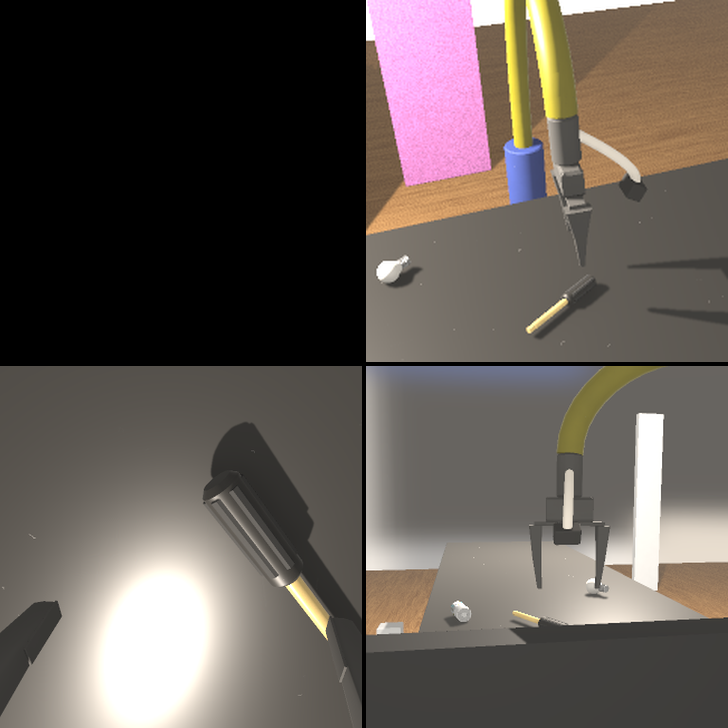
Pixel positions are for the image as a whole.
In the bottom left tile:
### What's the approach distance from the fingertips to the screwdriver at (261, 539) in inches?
2.1

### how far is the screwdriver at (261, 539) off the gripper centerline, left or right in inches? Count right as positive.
1.0

